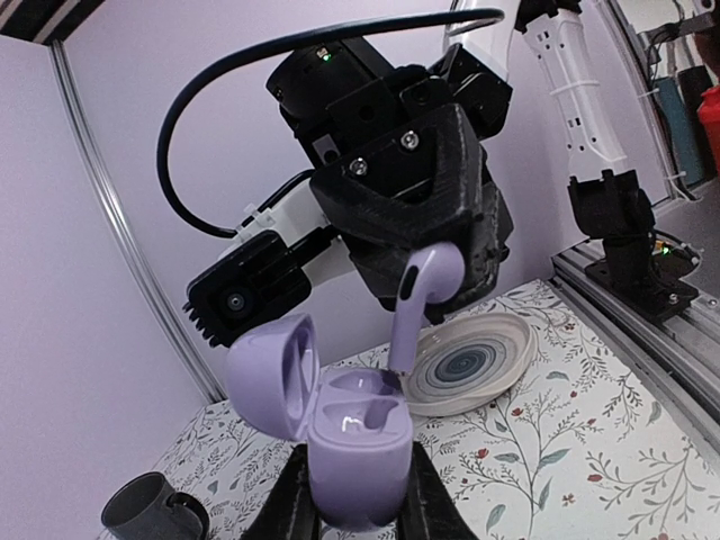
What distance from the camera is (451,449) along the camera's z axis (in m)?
0.325

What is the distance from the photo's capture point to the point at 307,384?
0.276 feet

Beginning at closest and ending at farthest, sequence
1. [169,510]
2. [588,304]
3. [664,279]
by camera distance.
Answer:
[169,510], [664,279], [588,304]

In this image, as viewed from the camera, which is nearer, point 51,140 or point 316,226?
point 316,226

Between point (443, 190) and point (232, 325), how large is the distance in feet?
0.366

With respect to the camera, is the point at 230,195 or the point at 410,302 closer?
the point at 410,302

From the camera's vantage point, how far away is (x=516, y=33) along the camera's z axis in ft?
1.748

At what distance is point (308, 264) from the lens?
18.3cm

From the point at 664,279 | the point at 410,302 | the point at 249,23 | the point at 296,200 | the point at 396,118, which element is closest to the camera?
the point at 410,302

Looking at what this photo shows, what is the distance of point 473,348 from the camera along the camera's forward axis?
18.18 inches

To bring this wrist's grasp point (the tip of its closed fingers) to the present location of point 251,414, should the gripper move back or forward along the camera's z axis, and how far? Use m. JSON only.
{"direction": "back", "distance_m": 0.025}

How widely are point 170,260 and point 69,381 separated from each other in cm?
32.5

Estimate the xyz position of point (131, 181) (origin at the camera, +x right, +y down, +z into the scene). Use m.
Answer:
(-0.468, -0.173, 0.689)

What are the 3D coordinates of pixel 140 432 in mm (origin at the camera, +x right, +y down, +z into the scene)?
(-384, 296, 561)

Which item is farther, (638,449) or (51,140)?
(51,140)

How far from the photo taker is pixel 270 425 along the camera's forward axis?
6.8cm

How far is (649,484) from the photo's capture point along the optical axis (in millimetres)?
176

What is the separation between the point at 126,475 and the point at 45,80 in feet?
2.706

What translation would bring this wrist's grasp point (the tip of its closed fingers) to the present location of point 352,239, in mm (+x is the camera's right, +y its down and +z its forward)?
(-2, -62, 55)

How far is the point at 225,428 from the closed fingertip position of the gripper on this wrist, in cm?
59.3

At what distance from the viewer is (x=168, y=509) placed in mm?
290

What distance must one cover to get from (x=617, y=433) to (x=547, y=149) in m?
0.491

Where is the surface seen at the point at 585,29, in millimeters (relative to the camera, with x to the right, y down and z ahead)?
(400, -412, 501)

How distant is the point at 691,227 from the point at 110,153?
1074mm

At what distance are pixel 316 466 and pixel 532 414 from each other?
317 mm

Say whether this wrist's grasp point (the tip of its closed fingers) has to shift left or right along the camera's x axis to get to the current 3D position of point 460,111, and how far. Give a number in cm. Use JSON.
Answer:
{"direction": "right", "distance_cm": 3.7}

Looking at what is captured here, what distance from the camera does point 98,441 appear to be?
0.471m
